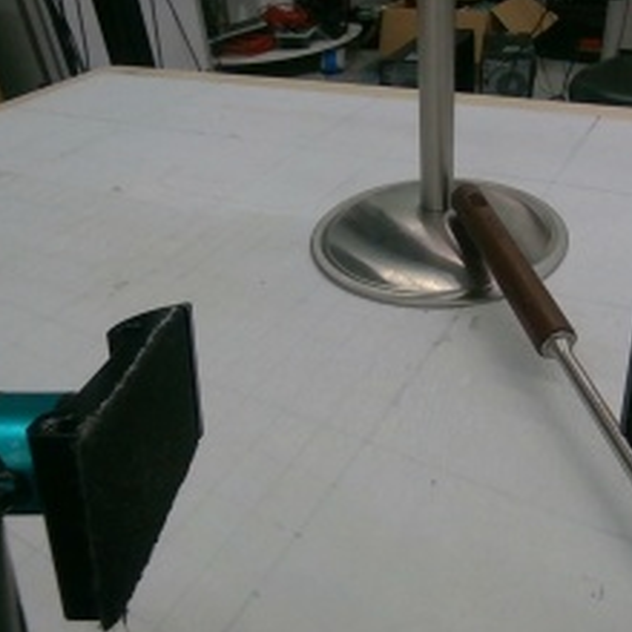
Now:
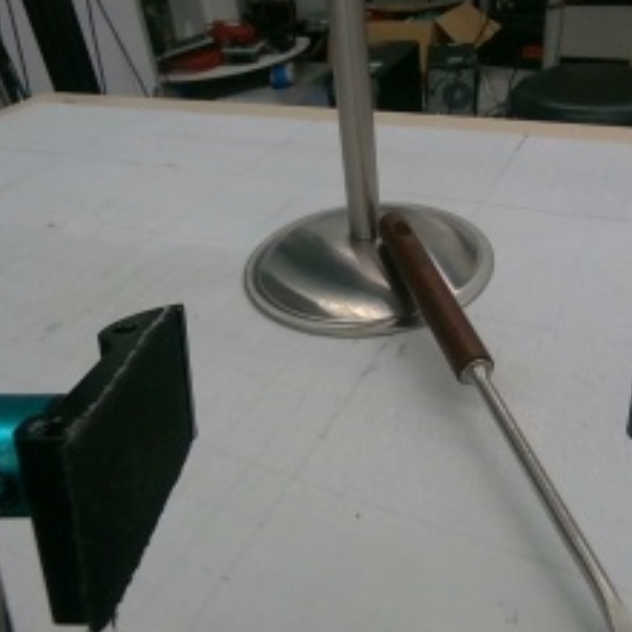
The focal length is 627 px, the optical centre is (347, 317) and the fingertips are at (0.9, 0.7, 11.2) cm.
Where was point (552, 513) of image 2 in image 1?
out of view
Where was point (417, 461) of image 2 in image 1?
[494, 431]
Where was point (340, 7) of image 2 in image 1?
out of view
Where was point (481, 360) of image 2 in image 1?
[563, 332]
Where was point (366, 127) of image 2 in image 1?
[446, 98]
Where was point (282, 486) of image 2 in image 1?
[355, 449]
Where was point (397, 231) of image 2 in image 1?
[473, 202]
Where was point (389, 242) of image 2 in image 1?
[463, 213]
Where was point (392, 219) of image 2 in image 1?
[466, 191]
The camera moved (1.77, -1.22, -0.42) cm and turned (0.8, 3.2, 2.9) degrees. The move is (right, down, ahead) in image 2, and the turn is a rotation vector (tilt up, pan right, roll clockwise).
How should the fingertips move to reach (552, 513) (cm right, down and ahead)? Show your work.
Same point in image 1: out of view, so can't triangulate
Depth: about 20.6 cm
Right of the camera = (x - centre x) * depth / focal length = (552 - 347) * 20.6 / 627 = 6.7 cm
Down from the camera = (y - centre y) * depth / focal length = (513 - 317) * 20.6 / 627 = 6.4 cm
Offset = (right, down, depth) - fingertips = (6.7, 6.4, 20.6) - (0.9, 0.7, 11.2) = (5.8, 5.7, 9.4) cm
Is that point where the fingertips would close? no
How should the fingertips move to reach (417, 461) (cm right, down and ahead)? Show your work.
Same point in image 1: (494, 431)
Lens distortion: small
Corrected for the turn = (494, 431) rotated by (-0.8, -3.2, -2.9) degrees = (464, 432)
Shift in x = 464 - 417 = 47 px
Pixels from centre = 464 - 347 = 117 px
Depth = (focal length * move right - pixels from centre * move ahead) / shift = (627 * 1.77 - 117 * (-0.42)) / 47 = (1109.79 - (-49.14)) / 47 = 1158.93 / 47 = 24.7 cm
Right of the camera = (x - centre x) * depth / focal length = (417 - 347) * 24.7 / 627 = 2.8 cm
Down from the camera = (y - centre y) * depth / focal length = (461 - 317) * 24.7 / 627 = 5.7 cm
Offset = (right, down, depth) - fingertips = (2.8, 5.7, 24.7) - (0.9, 0.7, 11.2) = (1.9, 5.0, 13.5) cm
Is that point where the fingertips would close? no
